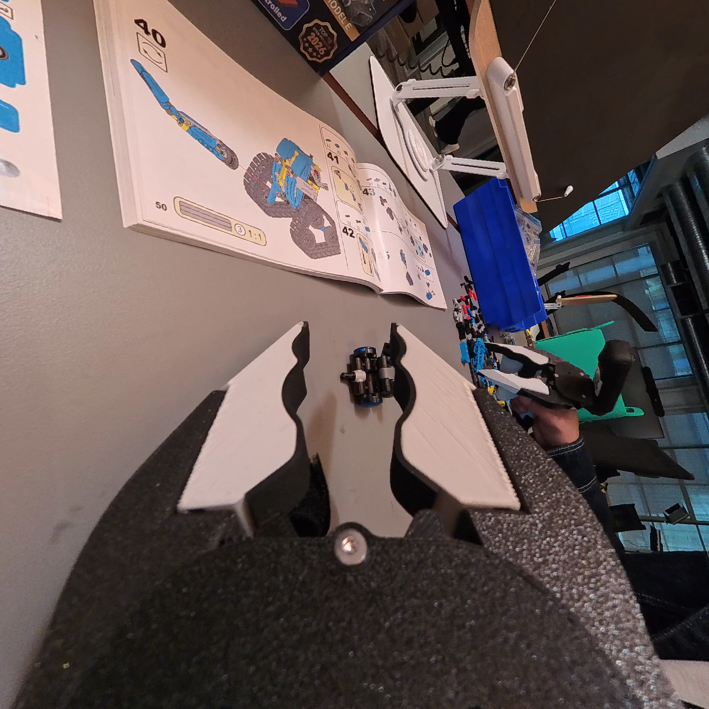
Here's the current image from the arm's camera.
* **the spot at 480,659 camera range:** 4.0 centimetres
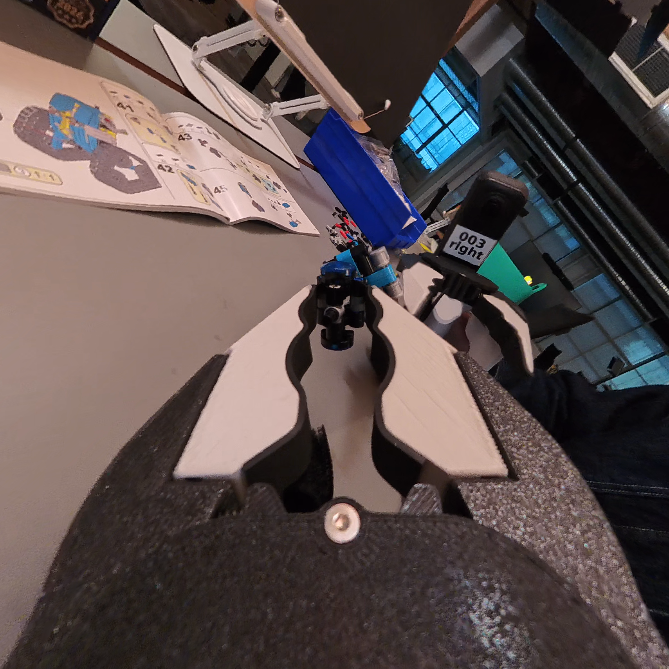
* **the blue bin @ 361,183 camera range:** 62.3 centimetres
